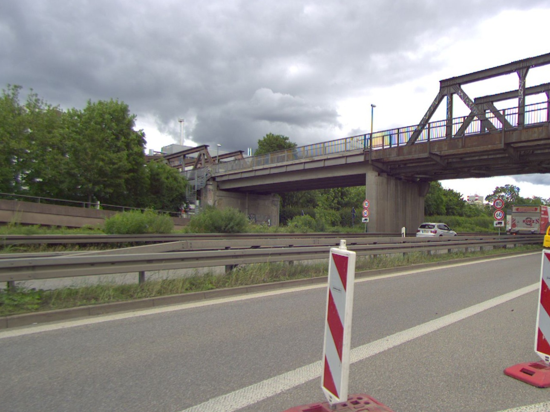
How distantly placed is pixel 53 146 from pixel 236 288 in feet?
129

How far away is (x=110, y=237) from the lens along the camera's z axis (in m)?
17.6

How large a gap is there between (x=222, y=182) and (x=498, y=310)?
4455 centimetres

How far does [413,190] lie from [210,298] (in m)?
31.4

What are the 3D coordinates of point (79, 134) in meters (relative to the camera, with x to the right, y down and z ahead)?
(-19.22, -6.82, 44.91)

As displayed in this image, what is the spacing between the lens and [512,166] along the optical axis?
99.6 ft

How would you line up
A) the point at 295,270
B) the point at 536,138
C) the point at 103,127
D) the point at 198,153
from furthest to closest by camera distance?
the point at 198,153, the point at 103,127, the point at 536,138, the point at 295,270

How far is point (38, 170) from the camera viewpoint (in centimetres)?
4221

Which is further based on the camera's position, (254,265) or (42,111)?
(42,111)

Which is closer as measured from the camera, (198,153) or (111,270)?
(111,270)

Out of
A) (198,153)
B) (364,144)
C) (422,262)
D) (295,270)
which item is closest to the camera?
(295,270)

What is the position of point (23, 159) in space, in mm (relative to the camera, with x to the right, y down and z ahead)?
(-23267, -4073, 42594)

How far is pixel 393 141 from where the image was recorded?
29546 mm

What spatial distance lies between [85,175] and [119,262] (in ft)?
118

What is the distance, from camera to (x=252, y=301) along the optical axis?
25.8 feet

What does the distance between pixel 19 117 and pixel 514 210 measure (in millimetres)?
44349

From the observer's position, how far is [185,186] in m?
54.4

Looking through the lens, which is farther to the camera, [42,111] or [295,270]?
[42,111]

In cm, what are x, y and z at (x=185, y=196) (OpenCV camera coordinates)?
(-1078, -110, 5351)

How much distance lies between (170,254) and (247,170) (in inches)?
1439

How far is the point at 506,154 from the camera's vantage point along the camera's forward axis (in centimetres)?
2561

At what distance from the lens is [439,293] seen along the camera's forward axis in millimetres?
8751

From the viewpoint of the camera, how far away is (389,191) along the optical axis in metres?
33.3
